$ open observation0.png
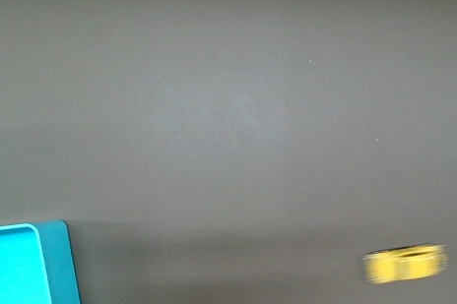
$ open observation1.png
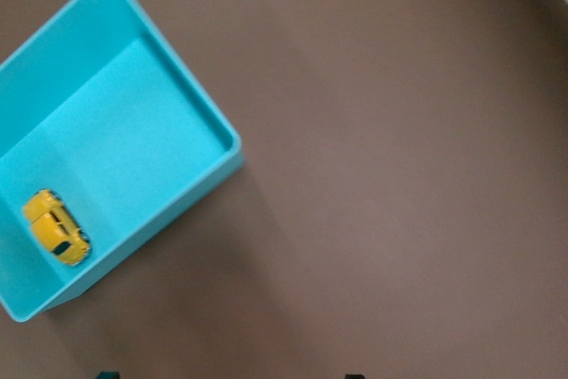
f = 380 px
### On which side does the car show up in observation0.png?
right

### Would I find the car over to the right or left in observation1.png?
left

